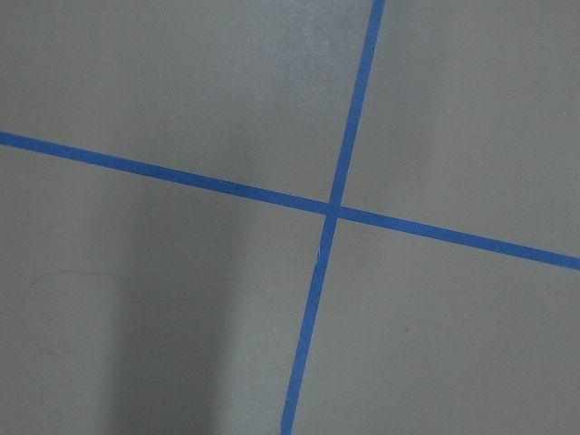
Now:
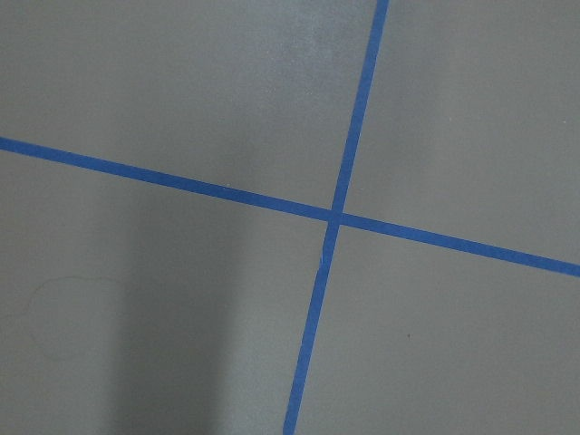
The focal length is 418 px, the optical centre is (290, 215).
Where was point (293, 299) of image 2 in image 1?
[290, 293]
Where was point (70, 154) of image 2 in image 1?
[64, 147]
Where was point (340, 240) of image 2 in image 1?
[338, 234]
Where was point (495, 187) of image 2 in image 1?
[494, 179]
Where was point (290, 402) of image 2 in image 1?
[288, 397]
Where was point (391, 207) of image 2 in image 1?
[390, 201]
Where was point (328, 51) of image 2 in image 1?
[326, 42]
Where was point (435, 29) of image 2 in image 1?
[434, 20]
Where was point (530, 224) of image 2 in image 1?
[530, 217]
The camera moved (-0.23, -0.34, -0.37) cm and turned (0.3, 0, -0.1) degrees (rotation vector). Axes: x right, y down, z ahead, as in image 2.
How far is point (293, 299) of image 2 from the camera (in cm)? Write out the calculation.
In image 1: (290, 293)
Lens distortion: small
Without the rotation = (290, 293) rotated by (-0.3, 0, 0.1) degrees = (290, 295)
Disparity in y = 295 − 299 = -4 px, too small to triangulate
Depth ≈ 35.1 cm
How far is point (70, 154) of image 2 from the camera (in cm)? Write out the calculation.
In image 1: (64, 147)
Lens distortion: small
Without the rotation = (64, 147) rotated by (-0.3, 0, 0.1) degrees = (64, 149)
Disparity in x = 64 − 70 = -6 px, too small to triangulate
Depth ≈ 34.4 cm
